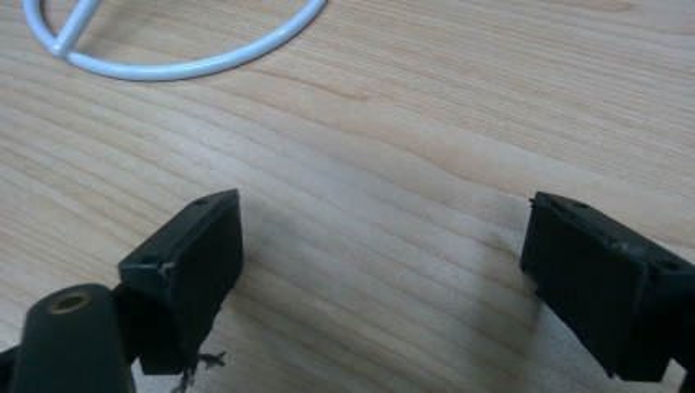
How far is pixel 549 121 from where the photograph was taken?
0.441 ft

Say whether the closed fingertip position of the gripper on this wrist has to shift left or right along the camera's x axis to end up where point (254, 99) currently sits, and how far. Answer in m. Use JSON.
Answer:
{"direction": "left", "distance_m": 0.047}

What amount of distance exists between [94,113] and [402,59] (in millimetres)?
133

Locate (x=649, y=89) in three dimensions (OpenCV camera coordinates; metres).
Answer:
(0.116, -0.041, 0.136)

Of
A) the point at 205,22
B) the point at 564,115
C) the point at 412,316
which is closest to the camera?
the point at 412,316

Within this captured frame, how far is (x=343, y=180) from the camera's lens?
131 millimetres

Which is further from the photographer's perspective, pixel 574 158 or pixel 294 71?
pixel 294 71

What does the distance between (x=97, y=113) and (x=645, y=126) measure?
0.22m

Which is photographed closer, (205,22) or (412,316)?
(412,316)

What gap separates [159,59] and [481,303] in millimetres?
169

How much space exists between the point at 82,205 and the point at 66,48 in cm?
9.0

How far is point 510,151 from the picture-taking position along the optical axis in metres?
0.13

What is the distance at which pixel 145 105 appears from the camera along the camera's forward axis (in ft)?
0.49

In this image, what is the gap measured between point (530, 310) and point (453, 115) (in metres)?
0.07

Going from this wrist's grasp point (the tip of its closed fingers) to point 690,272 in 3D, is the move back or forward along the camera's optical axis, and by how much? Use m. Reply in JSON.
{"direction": "back", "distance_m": 0.054}

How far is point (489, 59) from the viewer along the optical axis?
14.7cm

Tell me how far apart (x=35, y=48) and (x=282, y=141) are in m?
0.14

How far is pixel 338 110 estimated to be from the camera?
0.14m

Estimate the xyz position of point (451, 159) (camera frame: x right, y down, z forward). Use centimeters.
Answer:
(3.9, -1.3, 13.2)

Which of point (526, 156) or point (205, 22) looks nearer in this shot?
point (526, 156)

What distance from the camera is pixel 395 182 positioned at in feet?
0.43

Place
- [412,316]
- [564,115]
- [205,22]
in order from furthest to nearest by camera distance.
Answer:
[205,22] > [564,115] > [412,316]

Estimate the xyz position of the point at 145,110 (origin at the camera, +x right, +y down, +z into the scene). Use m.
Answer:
(-0.085, -0.036, 0.150)

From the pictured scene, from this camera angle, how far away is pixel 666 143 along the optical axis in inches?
4.97

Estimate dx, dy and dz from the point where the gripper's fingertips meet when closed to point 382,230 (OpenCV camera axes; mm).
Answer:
(4, 5, 11)

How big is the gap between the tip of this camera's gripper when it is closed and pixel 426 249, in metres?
0.02

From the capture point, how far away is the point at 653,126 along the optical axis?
130mm
